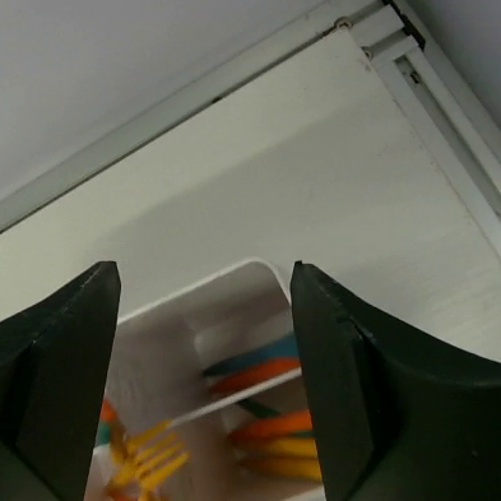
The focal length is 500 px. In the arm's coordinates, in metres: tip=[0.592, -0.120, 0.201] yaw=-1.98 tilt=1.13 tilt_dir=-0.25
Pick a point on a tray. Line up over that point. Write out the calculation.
Tray: pixel (182, 346)
Where the gripper would land: (302, 304)
Offset right in the picture ≈ -0.074 m
Offset up in the picture ≈ -0.026 m
Picture right, in the arm's axes = (cos(yaw), sin(yaw)) = (cos(-1.98), sin(-1.98)) = (-0.398, -0.917)
Picture up, in the arm's axes = (-sin(yaw), cos(yaw)) = (0.917, -0.398)
Move = offset right × picture right + offset up × picture up = -0.074 × (-0.398, -0.917) + (-0.026) × (0.917, -0.398) = (0.006, 0.078) m
Target = tip + move = (0.592, -0.120) + (0.006, 0.078) = (0.598, -0.042) m
Length of the move = √(0.006² + 0.078²) = 0.078 m
Lined up before moving (within 0.02 m)? 0.078 ≥ 0.02, so no
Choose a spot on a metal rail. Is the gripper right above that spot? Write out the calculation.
Metal rail: pixel (493, 181)
Where the gripper would land: (302, 304)
Offset right in the picture ≈ 0.123 m
Offset up in the picture ≈ 0.075 m
Picture right, in the arm's axes = (cos(yaw), sin(yaw)) = (cos(-1.98), sin(-1.98)) = (-0.398, -0.917)
Picture up, in the arm's axes = (-sin(yaw), cos(yaw)) = (0.917, -0.398)
Move = offset right × picture right + offset up × picture up = 0.123 × (-0.398, -0.917) + 0.075 × (0.917, -0.398) = (0.020, -0.143) m
Target = tip + move = (0.592, -0.120) + (0.020, -0.143) = (0.612, -0.263) m
Length of the move = √(0.020² + (-0.143)²) = 0.144 m
Lined up (within 0.02 m)? 0.144 ≥ 0.02, so no
